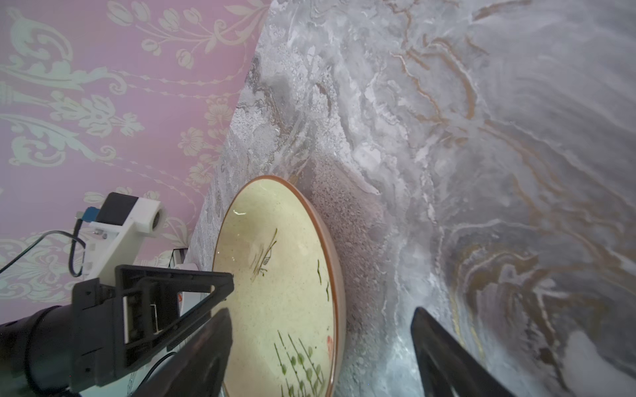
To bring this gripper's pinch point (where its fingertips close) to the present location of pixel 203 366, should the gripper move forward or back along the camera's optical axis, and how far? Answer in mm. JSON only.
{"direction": "back", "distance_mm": 21}

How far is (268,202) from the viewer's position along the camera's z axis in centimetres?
21.0

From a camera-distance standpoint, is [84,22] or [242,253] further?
[84,22]

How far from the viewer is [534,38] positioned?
0.10 metres

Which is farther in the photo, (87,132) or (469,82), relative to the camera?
(87,132)

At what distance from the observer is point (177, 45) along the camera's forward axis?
31.8 centimetres

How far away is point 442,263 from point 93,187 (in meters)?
0.49

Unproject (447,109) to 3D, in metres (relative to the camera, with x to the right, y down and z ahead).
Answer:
(0.070, -0.043, 0.121)

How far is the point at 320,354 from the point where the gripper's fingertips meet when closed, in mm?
77

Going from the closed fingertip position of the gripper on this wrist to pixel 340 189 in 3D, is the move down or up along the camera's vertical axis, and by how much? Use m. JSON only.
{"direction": "up", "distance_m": 0.055}

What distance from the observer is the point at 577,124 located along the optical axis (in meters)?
0.09

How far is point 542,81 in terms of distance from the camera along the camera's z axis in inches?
3.73

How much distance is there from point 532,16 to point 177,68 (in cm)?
39.6

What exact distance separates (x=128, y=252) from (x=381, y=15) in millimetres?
281

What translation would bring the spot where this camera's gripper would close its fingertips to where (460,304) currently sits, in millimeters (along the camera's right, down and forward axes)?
(68, -1, 12)

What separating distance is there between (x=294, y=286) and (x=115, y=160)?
0.37 m

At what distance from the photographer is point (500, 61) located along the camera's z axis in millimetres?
106

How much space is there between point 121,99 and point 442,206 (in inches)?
16.56

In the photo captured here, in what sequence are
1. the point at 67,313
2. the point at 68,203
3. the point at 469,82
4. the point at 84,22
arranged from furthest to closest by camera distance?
the point at 68,203
the point at 84,22
the point at 67,313
the point at 469,82

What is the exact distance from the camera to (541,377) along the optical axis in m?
0.09

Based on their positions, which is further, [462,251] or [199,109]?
[199,109]

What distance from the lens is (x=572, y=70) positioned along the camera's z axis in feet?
0.29

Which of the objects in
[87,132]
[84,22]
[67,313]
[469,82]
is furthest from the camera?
[87,132]

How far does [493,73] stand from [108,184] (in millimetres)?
501

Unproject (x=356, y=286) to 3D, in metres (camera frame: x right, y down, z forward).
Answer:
(0.026, 0.057, 0.149)

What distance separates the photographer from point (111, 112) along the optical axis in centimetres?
31.9

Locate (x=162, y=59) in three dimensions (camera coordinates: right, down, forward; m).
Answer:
(-0.222, -0.180, 0.317)
